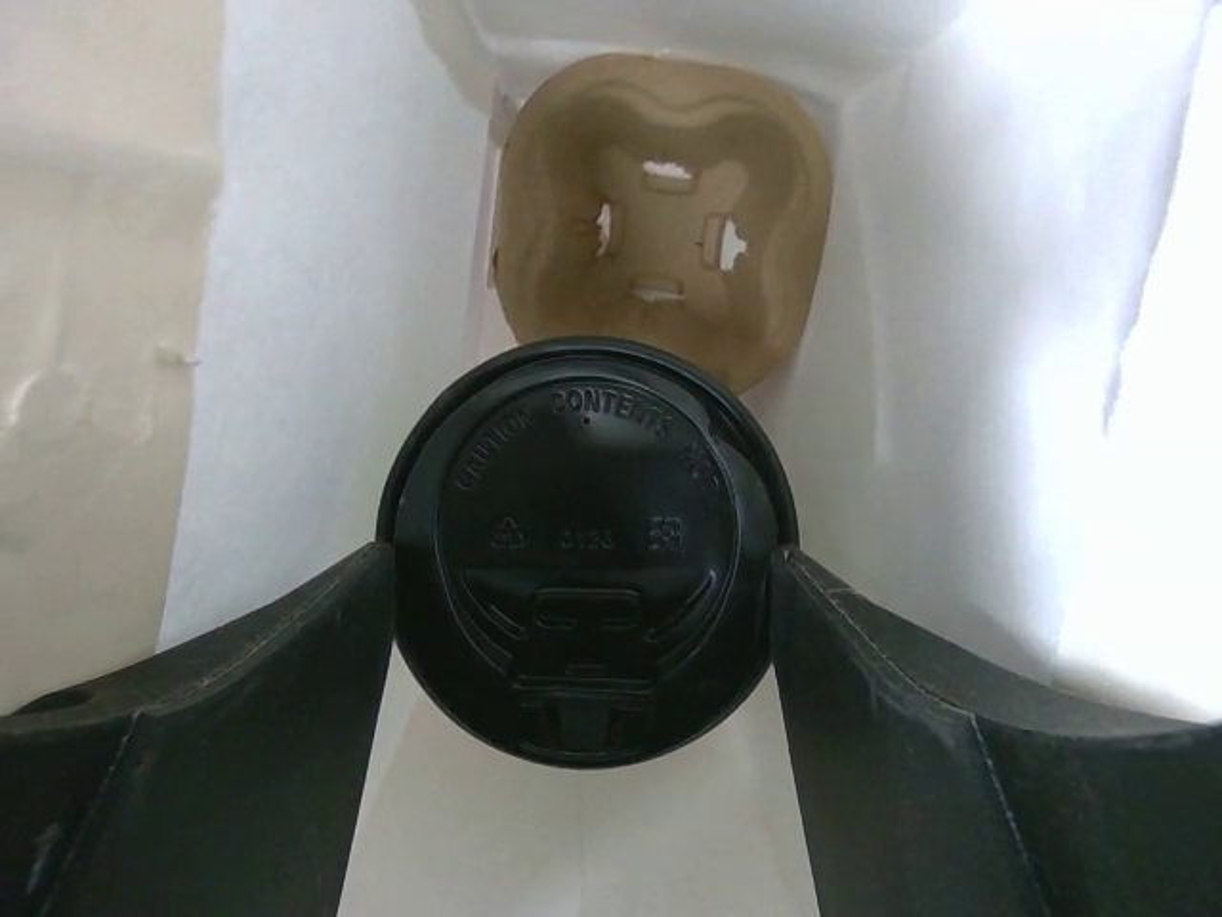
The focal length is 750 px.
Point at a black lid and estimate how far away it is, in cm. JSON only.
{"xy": [587, 505], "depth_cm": 14.7}
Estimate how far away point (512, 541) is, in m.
0.15
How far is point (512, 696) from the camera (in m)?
0.14
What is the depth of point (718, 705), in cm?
14.2
